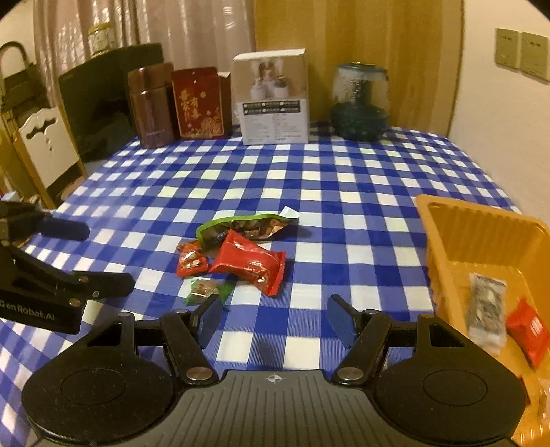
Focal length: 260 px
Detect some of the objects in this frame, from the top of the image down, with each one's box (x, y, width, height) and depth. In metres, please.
black monitor: [59, 43, 105, 119], 0.581 m
white cardboard box: [231, 48, 78, 97], 0.410 m
glass jar: [331, 63, 58, 79], 0.432 m
brown metal canister: [128, 63, 51, 86], 0.460 m
red gift box: [171, 67, 61, 72], 0.456 m
green snack packet: [196, 207, 103, 41], 0.270 m
red snack packet: [210, 230, 76, 66], 0.226 m
red snack packet: [176, 240, 34, 37], 0.252 m
green snack packet: [184, 278, 51, 27], 0.222 m

